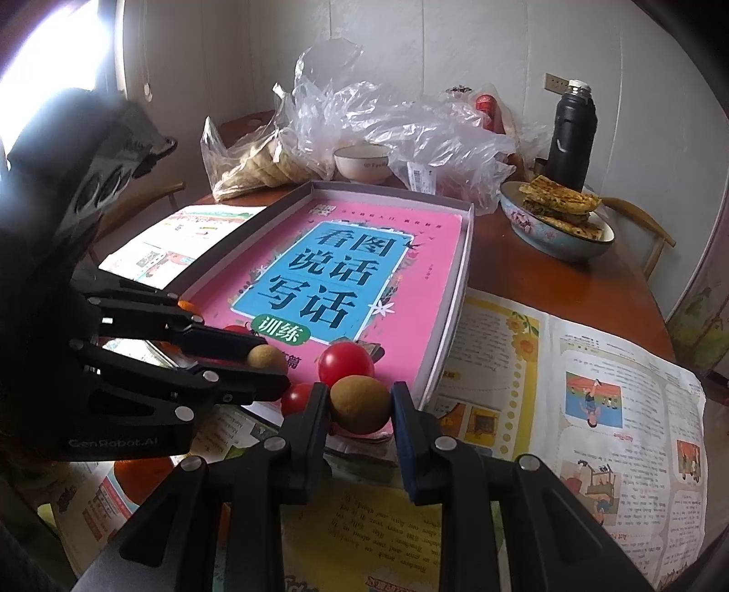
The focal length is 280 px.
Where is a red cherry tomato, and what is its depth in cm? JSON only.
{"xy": [345, 358], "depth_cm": 14.9}
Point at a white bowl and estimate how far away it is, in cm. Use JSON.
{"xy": [363, 163], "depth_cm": 39.7}
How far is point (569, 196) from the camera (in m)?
0.278
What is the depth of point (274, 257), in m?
0.274
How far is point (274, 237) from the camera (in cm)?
30.5
